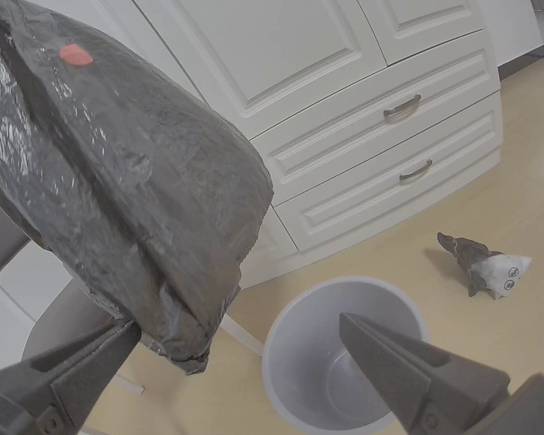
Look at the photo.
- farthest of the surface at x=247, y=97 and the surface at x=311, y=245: surface at x=311, y=245
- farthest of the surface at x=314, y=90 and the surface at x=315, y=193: surface at x=315, y=193
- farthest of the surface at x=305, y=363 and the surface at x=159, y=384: surface at x=159, y=384
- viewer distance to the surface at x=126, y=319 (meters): 0.077
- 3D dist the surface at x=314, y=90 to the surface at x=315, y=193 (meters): 0.250
